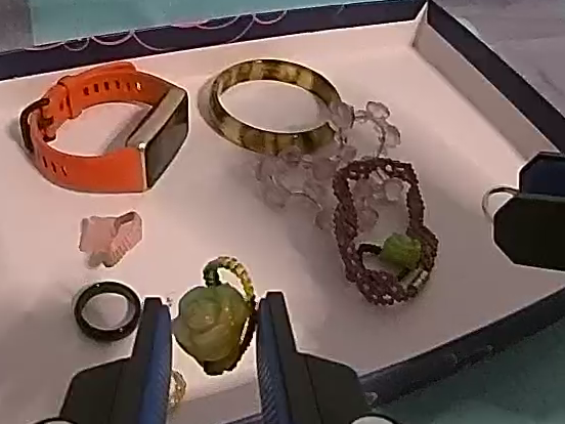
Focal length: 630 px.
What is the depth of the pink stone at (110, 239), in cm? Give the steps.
Actual size ≈ 2.4 cm
Endpoints: (78, 245), (142, 235)
Size in the image = √((142 - 78)² + (245 - 235)²) = 65 px
Distance = focal length · actual size / size in the image = 630 · 2.4 / 65 = 23.3 cm
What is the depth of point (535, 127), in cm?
27.1
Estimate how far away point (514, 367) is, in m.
0.19
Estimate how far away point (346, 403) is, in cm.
8.7
